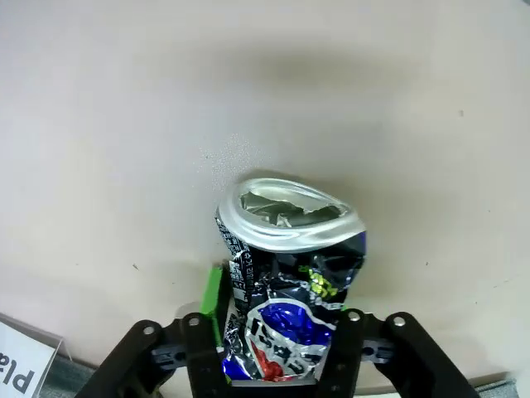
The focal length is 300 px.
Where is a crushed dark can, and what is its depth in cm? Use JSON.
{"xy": [295, 240], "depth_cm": 10.9}
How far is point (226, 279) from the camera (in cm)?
15.1
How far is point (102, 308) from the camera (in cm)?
17.1
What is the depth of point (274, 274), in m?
0.115
